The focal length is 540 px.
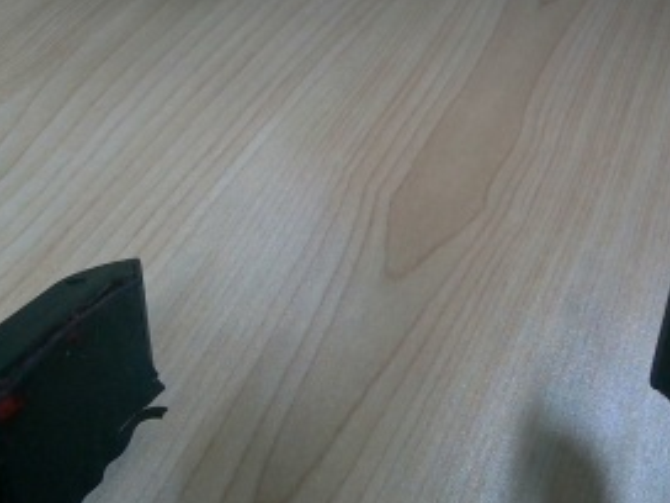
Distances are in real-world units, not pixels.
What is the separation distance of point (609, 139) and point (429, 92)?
0.179 ft

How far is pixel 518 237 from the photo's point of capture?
135 millimetres

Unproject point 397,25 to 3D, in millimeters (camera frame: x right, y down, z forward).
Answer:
(22, -77, 185)

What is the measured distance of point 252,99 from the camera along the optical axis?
166mm

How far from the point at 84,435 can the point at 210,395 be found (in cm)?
4.2

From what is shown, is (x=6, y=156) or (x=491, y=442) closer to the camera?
(x=491, y=442)

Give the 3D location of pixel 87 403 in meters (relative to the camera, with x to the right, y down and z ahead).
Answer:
(-0.034, 0.021, 0.074)

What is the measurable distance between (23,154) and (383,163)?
10.2 centimetres

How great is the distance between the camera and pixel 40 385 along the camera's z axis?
0.064 meters

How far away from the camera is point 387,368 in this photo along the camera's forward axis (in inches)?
4.56

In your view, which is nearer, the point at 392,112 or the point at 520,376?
the point at 520,376

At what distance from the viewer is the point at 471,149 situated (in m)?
0.152

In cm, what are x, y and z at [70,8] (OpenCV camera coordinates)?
(-9.4, -8.6, 19.4)

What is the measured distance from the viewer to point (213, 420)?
111mm

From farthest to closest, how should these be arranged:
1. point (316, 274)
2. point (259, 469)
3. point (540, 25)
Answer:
point (540, 25) > point (316, 274) > point (259, 469)

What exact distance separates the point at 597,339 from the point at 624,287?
0.055ft

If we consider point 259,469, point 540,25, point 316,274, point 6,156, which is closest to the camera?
point 259,469

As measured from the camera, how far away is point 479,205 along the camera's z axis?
5.54 inches

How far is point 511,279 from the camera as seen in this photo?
128mm

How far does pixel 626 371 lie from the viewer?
114 millimetres

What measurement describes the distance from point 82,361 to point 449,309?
0.080 m

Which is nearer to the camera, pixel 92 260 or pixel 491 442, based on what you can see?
pixel 491 442

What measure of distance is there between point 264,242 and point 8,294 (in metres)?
0.062
